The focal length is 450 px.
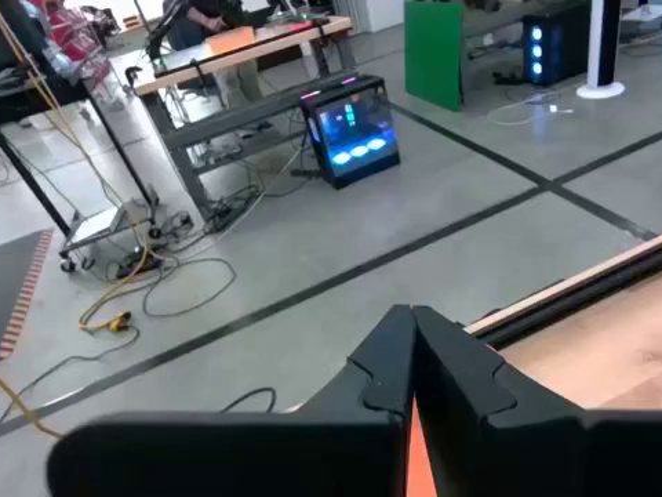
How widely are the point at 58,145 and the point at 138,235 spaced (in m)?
1.73

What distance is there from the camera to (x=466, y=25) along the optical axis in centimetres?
303.6

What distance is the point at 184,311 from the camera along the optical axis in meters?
2.14

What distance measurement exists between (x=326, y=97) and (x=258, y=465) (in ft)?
8.55

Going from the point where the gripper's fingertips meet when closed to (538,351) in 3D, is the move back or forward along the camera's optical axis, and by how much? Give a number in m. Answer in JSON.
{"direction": "forward", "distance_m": 0.308}

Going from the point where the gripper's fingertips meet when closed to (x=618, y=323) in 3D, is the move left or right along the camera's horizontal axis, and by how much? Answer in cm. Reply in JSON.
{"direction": "right", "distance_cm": 26.4}

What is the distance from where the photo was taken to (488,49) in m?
3.79

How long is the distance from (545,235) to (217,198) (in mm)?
2079

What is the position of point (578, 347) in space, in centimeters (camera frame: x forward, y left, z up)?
(40.7, -23.7, -9.5)

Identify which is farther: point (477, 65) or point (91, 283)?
point (477, 65)

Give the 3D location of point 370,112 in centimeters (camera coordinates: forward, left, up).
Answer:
(260.6, -23.4, 79.3)

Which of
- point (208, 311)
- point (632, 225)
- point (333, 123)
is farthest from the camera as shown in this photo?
point (333, 123)

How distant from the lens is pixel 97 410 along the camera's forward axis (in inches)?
69.34

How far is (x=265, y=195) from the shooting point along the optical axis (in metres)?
2.93

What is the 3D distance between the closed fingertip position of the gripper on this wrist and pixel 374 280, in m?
1.84

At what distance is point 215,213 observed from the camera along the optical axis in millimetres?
2843

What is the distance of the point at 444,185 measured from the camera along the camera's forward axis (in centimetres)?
243.3

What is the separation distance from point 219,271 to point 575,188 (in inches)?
71.83

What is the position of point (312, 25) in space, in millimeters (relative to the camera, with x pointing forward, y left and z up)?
(2496, 99, 1236)

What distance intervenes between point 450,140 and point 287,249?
135.5 centimetres

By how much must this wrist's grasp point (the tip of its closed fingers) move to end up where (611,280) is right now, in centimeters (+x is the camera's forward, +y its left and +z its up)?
(33.9, -27.8, -1.4)

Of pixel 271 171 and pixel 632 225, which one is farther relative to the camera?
pixel 271 171

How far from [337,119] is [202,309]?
1274 mm

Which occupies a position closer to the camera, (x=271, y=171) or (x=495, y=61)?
(x=271, y=171)

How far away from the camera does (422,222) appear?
2.20 metres

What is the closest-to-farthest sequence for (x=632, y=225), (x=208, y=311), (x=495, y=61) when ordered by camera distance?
1. (x=632, y=225)
2. (x=208, y=311)
3. (x=495, y=61)

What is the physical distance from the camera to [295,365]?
1667 millimetres
